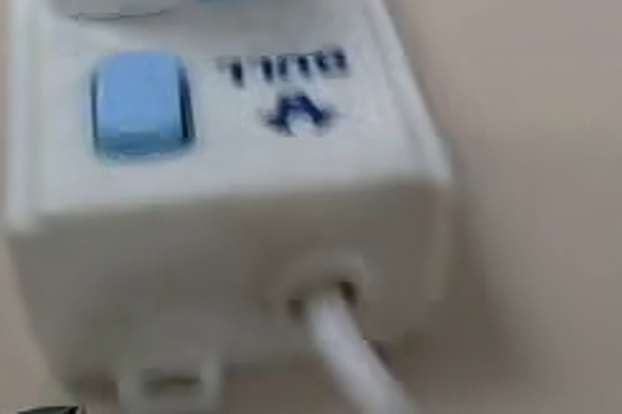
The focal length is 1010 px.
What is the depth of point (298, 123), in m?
0.13
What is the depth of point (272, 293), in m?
0.14
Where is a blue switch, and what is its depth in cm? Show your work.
Position in the image: (143, 102)
Endpoints: (90, 109), (188, 100)
Apparent size = sqrt((188 - 90)^2 + (109 - 100)^2) = 98 px
Actual size ≈ 1.3 cm
Depth = focal length * actual size / apparent size = 1010 * 1.3 / 98 = 13.4 cm
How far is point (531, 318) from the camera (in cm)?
16.0
